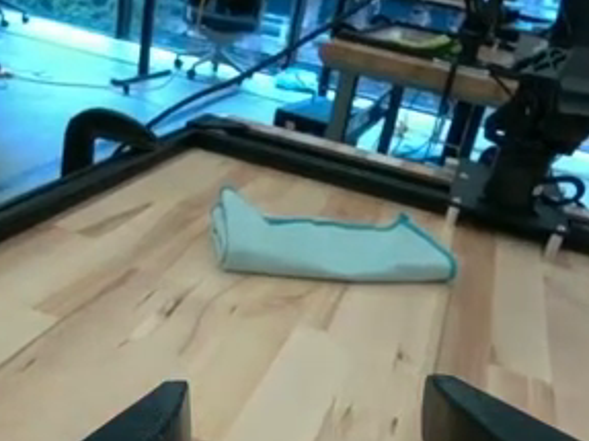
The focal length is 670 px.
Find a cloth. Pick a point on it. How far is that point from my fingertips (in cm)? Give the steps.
Where the fingertips would meet: pixel (304, 408), depth ~ 11.0 cm
Cloth: pixel (292, 247), depth ~ 54.3 cm
Ahead = object depth - fingertip depth = 54.3 - 11.0 = 43.3 cm
Right of the fingertips ~ 3.0 cm
Down from the fingertips ~ -5.6 cm
Straight-line distance = sqrt(ahead**2 + right**2 + down**2) = sqrt(43.3**2 + 3.0**2 + (-5.6)**2) = 43.8 cm
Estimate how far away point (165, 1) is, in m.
4.33
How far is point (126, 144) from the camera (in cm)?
70.3
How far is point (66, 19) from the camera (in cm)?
469.1
